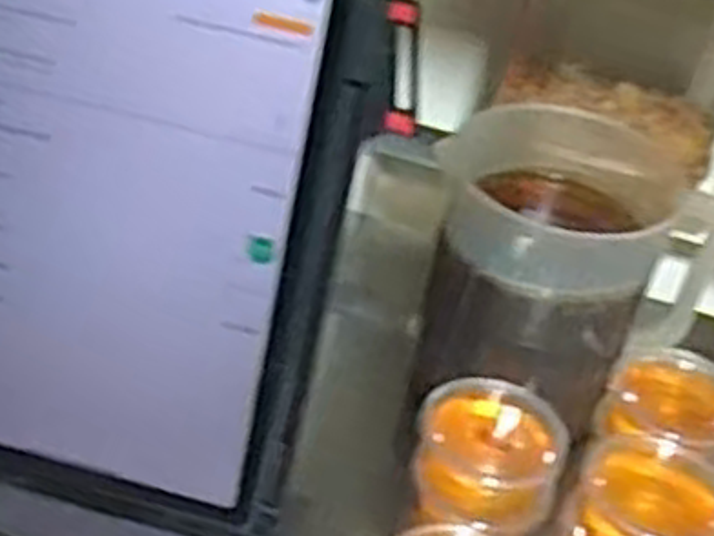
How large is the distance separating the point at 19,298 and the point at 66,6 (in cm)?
13.1

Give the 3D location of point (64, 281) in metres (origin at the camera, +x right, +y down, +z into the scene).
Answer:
(-0.122, 0.006, 0.504)

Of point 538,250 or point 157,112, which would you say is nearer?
point 157,112

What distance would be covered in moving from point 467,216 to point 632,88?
131 mm

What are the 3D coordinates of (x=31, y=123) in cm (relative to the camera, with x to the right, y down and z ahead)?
(-12.7, -5.6, 47.0)

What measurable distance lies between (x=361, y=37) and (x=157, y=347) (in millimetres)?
164

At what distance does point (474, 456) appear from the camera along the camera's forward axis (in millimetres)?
548

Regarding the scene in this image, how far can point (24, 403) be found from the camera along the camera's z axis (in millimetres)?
535

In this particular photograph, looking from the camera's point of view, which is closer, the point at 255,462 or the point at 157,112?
the point at 157,112

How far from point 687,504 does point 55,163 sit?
31.0 centimetres

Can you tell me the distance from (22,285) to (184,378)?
0.258 ft

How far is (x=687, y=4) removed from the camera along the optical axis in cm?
59.8

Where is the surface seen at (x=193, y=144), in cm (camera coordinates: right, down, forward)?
(-6.3, -4.7, 46.5)

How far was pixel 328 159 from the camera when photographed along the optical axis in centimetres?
46.3

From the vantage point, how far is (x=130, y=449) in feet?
1.77

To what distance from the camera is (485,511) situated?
550 mm

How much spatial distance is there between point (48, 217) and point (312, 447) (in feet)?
1.45

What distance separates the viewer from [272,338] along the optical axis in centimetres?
50.0

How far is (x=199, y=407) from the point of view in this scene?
0.53 metres

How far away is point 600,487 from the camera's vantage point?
53.6 centimetres
